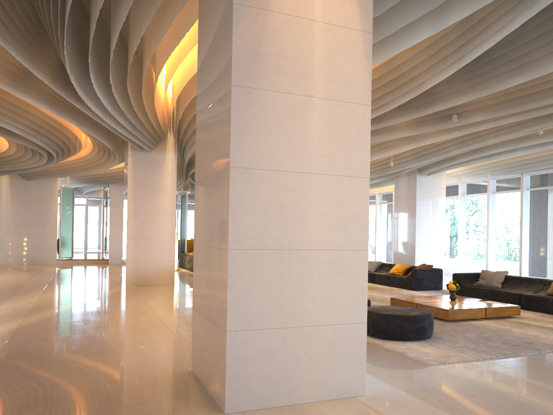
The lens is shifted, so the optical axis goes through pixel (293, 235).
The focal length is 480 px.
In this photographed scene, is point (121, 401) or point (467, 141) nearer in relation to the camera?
point (121, 401)

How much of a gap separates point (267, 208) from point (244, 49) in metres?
1.23

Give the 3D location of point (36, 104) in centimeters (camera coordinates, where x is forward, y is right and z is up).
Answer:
(814, -435, 223)

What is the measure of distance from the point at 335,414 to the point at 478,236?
14.8 m

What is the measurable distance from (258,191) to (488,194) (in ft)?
47.5

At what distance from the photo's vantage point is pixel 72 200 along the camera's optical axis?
21590mm

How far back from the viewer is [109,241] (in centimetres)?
2122

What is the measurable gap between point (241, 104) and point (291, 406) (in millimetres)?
2404

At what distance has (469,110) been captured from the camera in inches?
337

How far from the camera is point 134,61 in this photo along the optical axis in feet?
29.9

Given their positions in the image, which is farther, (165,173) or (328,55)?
(165,173)

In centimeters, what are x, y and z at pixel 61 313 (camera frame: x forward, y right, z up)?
(804, -389, -131)

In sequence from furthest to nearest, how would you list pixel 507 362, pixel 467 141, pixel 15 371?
1. pixel 467 141
2. pixel 507 362
3. pixel 15 371

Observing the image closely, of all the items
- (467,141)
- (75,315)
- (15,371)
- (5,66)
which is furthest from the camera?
(467,141)

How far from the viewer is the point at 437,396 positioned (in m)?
4.13

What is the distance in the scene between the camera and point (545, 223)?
14591mm

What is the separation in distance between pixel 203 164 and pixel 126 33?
5.67 metres

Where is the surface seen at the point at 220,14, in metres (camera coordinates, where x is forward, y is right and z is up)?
(4.00, -0.61, 1.84)

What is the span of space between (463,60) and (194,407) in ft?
16.5

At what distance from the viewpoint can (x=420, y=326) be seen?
6267 mm

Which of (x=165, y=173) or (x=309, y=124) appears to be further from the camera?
(x=165, y=173)

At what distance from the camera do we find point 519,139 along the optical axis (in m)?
10.9

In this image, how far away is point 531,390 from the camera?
4.36 m
